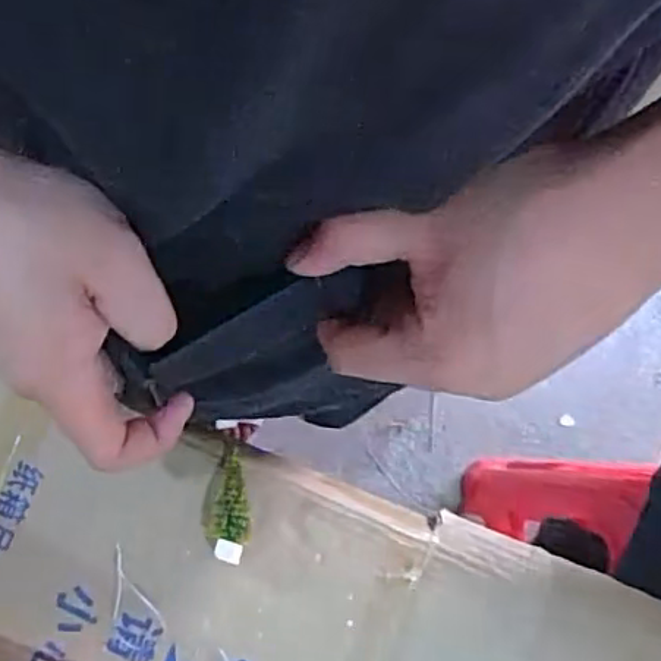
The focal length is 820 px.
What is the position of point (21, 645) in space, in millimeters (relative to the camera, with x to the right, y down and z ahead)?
(-236, 240, 588)

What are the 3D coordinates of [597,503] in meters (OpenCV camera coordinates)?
(0.324, 0.221, 1.106)

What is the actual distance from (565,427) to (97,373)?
1.263 meters

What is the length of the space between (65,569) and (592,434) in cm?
105.9

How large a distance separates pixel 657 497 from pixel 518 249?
671 millimetres

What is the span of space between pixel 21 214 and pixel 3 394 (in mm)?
389

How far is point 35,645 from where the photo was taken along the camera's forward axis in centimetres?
59.0

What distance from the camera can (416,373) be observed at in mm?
304

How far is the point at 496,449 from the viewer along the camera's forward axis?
4.717ft

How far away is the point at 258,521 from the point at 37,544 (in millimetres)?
173

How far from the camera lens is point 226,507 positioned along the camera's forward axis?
61.0cm

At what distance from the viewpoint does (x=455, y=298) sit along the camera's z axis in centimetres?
29.5

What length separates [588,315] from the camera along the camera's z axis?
0.969ft

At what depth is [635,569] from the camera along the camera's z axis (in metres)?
0.856

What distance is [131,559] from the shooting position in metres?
0.610

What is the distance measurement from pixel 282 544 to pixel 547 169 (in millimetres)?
425

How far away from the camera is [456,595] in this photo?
650 millimetres

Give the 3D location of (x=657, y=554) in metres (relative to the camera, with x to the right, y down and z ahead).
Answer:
(0.303, 0.217, 0.851)
